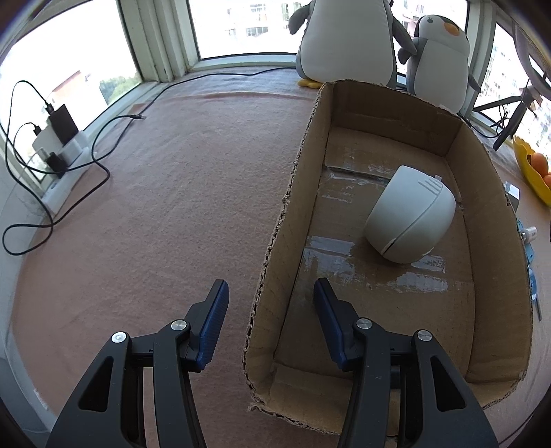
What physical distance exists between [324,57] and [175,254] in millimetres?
343

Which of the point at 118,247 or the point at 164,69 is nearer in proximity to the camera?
the point at 118,247

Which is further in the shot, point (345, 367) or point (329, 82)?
point (329, 82)

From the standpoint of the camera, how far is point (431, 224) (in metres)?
0.094

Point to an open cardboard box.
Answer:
[496, 276]

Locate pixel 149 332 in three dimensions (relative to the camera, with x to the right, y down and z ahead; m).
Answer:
(-0.089, 0.074, 0.122)

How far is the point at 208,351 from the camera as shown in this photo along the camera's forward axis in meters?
0.075

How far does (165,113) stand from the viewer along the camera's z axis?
286mm

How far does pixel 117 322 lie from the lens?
0.125 m

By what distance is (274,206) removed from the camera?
0.169 meters

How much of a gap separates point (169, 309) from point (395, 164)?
240 millimetres

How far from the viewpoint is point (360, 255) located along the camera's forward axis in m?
0.138

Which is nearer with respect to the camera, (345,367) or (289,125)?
(345,367)

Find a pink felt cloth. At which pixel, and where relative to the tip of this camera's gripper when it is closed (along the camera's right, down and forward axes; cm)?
[155, 224], offset (-10.4, -4.0, 3.9)

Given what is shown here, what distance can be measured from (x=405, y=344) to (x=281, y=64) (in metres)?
0.505

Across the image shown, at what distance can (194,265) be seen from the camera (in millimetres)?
148

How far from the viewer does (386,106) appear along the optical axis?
179 millimetres

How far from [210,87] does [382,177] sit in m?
0.355

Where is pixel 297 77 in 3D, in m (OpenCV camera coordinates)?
(0.049, -0.293, 0.331)
